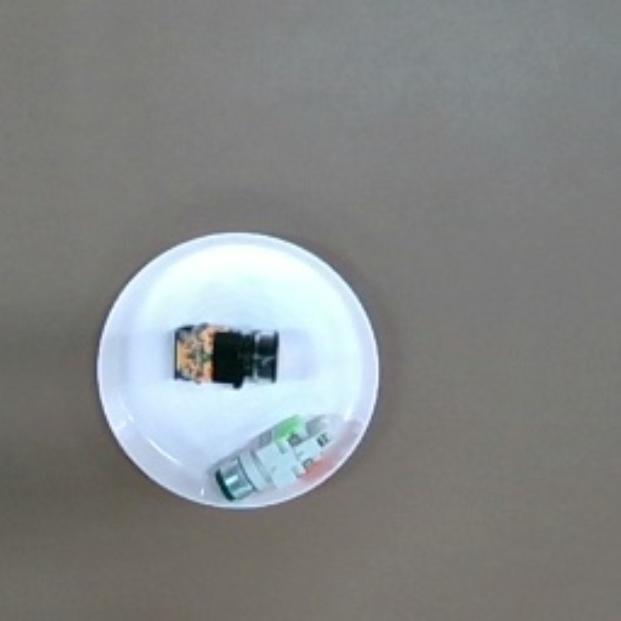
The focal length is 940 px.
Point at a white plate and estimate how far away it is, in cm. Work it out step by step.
Pixel: (238, 280)
Edges: (98, 371), (377, 371)
Apparent size = 377 - 98 = 279 px
Physical size ≈ 18.4 cm
Distance from the camera = focal length · physical size / apparent size = 940 · 18.4 / 279 = 62.0 cm
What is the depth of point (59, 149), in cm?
61.3
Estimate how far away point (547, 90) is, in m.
0.604
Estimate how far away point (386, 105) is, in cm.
60.6
